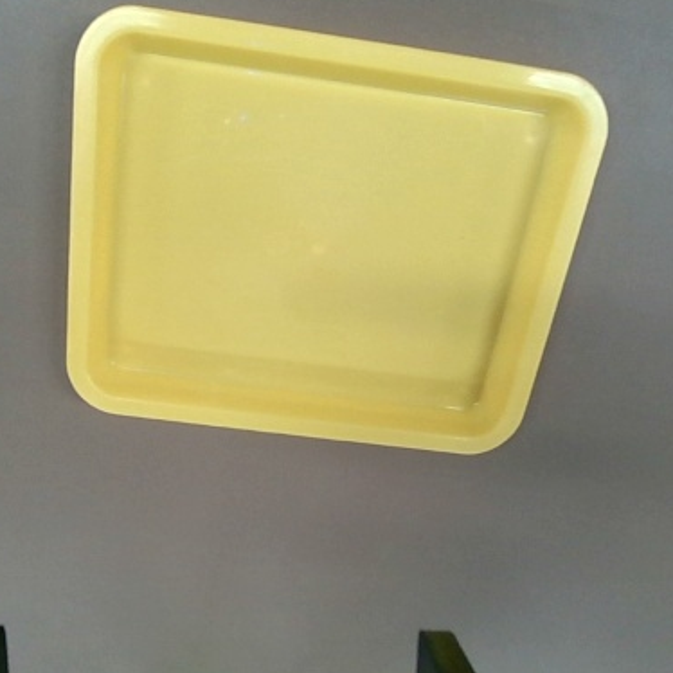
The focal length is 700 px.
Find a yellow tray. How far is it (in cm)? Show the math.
Position in the image: (101, 229)
Opposite edges: (71, 201), (565, 276)
Span in pixels = √((565 − 71)² + (276 − 201)²) = 500 px
Actual span ≈ 33.3 cm
Distance = focal length × actual span / span in pixels = 700 × 33.3 / 500 = 46.6 cm
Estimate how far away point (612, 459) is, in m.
0.557
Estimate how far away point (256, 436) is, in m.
0.545
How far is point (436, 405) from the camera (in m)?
0.536
